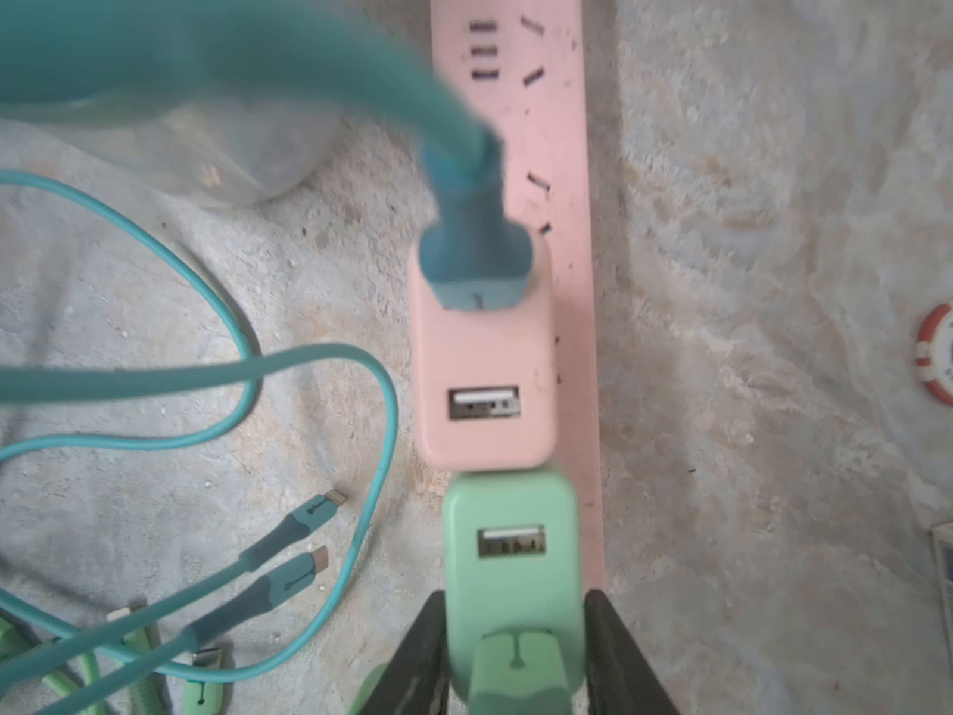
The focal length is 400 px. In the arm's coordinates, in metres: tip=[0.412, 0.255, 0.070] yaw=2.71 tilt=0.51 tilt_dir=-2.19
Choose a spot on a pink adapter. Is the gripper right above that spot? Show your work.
Pink adapter: at (483, 372)
Where the gripper would land: (517, 608)
Gap right in the image ≈ -0.009 m
Gap up in the image ≈ 0.051 m
Image right, in the arm's axes = (cos(yaw), sin(yaw)) = (cos(2.71), sin(2.71)) = (-0.908, 0.418)
Image up, in the arm's axes = (-sin(yaw), cos(yaw)) = (-0.418, -0.908)
Move = gap right × image right + gap up × image up = -0.009 × (-0.908, 0.418) + 0.051 × (-0.418, -0.908) = (-0.013, -0.050) m
New position = tip + move = (0.412, 0.255) + (-0.013, -0.050) = (0.399, 0.205) m
Distance to move = √((-0.013)² + (-0.050)²) = 0.052 m
Lined up (within 0.02 m)? 0.052 ≥ 0.02, so no
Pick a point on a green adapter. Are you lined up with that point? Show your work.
Green adapter: at (513, 545)
Where the gripper would land: (517, 608)
Gap right in the image ≈ -0.003 m
Gap up in the image ≈ 0.022 m
Image right, in the arm's axes = (cos(yaw), sin(yaw)) = (cos(2.71), sin(2.71)) = (-0.908, 0.418)
Image up, in the arm's axes = (-sin(yaw), cos(yaw)) = (-0.418, -0.908)
Move = gap right × image right + gap up × image up = -0.003 × (-0.908, 0.418) + 0.022 × (-0.418, -0.908) = (-0.006, -0.021) m
New position = tip + move = (0.412, 0.255) + (-0.006, -0.021) = (0.406, 0.234) m
Distance to move = √((-0.006)² + (-0.021)²) = 0.022 m
Lined up (within 0.02 m)? 0.022 ≥ 0.02, so no
